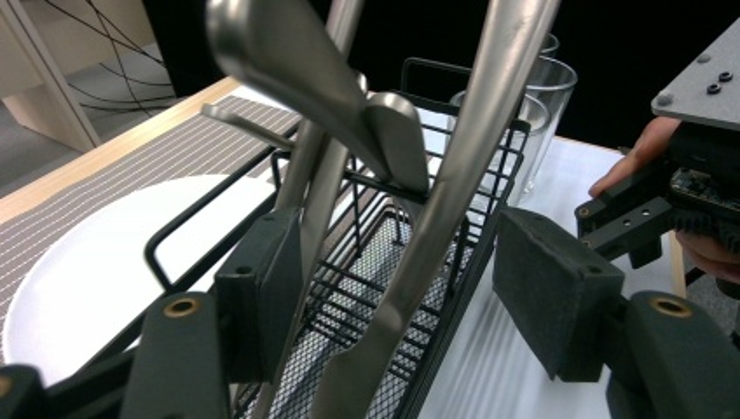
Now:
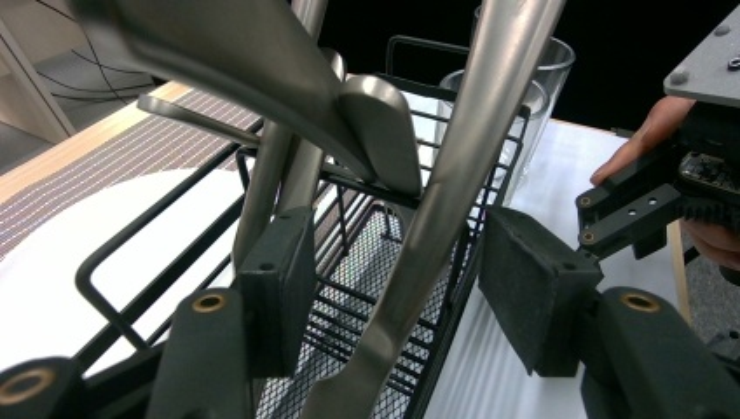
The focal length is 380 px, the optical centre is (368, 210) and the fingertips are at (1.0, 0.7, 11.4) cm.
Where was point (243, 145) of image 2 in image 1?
[278, 149]
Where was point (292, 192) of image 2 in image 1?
[319, 189]
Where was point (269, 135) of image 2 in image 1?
[303, 139]
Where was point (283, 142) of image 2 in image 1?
[314, 146]
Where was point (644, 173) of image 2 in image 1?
[638, 187]
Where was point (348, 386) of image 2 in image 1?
[361, 358]
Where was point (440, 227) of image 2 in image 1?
[444, 218]
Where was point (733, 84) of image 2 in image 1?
[712, 106]
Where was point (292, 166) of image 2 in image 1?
[320, 167]
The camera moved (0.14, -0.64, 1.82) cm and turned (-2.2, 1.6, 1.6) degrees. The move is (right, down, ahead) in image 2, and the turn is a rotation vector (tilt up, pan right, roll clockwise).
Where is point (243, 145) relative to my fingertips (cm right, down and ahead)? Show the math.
Same point in image 1: (278, 149)
Lens distortion: small
Without the rotation = (278, 149) rotated by (2.2, -1.6, -1.6) degrees = (264, 136)
Parallax in x = 264 − 243 = 21 px
Pixels from centre = 264 − 368 = -104 px
Depth = (focal length × move right − pixels from centre × move ahead) ÷ parallax = (380 × 0.14 − (-104) × 1.82) ÷ 21 = (53.2 − (-189.28)) ÷ 21 = 242.48 ÷ 21 = 11.5 cm
Right of the camera = (x − centre x) × depth ÷ focal length = (243 − 368) × 11.5 ÷ 380 = -3.8 cm
Down from the camera = (y − centre y) × depth ÷ focal length = (145 − 210) × 11.5 ÷ 380 = -2.0 cm
Offset = (right, down, depth) − fingertips = (-3.8, -2.0, 11.5) − (1.0, 0.7, 11.4) = (-4.8, -2.7, 0.1) cm
Between the fingers? no
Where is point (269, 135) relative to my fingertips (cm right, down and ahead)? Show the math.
Same point in image 1: (303, 139)
Lens distortion: small
Without the rotation = (303, 139) rotated by (2.2, -1.6, -1.6) degrees = (289, 125)
Parallax in x = 289 − 269 = 20 px
Pixels from centre = 289 − 368 = -79 px
Depth = (focal length × move right − pixels from centre × move ahead) ÷ parallax = (380 × 0.14 − (-79) × 1.82) ÷ 20 = (53.2 − (-143.78)) ÷ 20 = 196.98 ÷ 20 = 9.8 cm
Right of the camera = (x − centre x) × depth ÷ focal length = (269 − 368) × 9.8 ÷ 380 = -2.6 cm
Down from the camera = (y − centre y) × depth ÷ focal length = (135 − 210) × 9.8 ÷ 380 = -1.9 cm
Offset = (right, down, depth) − fingertips = (-2.6, -1.9, 9.8) − (1.0, 0.7, 11.4) = (-3.6, -2.6, -1.6) cm
Between the fingers? no
